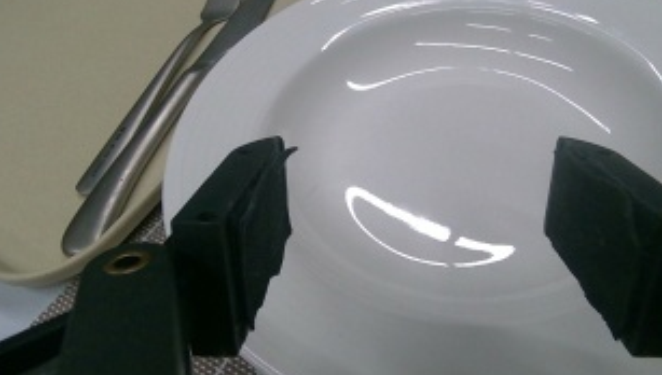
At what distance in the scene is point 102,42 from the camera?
0.296 metres

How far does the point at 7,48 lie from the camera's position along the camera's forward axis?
314mm

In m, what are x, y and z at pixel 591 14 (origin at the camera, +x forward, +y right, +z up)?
(0.186, 0.112, 0.075)

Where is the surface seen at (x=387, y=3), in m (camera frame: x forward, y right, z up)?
(0.218, 0.027, 0.088)

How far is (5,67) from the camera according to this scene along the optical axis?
0.299 metres

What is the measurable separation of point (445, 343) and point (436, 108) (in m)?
0.111

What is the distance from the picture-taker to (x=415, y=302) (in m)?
0.140

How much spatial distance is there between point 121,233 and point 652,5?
0.770 ft

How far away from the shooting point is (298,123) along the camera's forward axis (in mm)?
196

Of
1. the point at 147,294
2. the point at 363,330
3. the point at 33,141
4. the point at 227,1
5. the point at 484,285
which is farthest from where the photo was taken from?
the point at 227,1

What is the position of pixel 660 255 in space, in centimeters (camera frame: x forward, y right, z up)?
(6.6, 4.9, -1.0)

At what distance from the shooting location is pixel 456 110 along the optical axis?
0.199 m

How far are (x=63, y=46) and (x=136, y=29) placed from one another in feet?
0.152

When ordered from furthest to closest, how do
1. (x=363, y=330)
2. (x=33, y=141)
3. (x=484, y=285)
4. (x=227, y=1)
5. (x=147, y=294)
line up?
(x=227, y=1), (x=33, y=141), (x=484, y=285), (x=363, y=330), (x=147, y=294)

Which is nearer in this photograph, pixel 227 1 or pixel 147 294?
pixel 147 294

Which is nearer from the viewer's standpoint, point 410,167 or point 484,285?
point 484,285

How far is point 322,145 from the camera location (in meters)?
0.196

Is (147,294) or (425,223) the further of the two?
(425,223)

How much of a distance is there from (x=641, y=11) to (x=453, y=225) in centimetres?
12.1

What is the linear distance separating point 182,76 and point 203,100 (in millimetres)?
67

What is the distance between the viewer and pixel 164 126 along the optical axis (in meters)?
0.231

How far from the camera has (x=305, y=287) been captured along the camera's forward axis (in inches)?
5.50

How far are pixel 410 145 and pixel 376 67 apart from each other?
0.046 m
